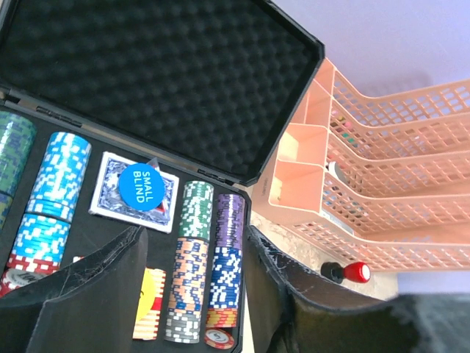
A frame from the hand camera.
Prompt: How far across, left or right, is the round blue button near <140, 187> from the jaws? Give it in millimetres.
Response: Left 62 mm.

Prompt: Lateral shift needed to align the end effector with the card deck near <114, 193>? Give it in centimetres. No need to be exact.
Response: Left 9 cm.

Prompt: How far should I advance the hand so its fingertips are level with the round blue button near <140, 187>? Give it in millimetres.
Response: About 127 mm.

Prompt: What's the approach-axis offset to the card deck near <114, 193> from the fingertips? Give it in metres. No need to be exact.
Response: About 0.12 m.

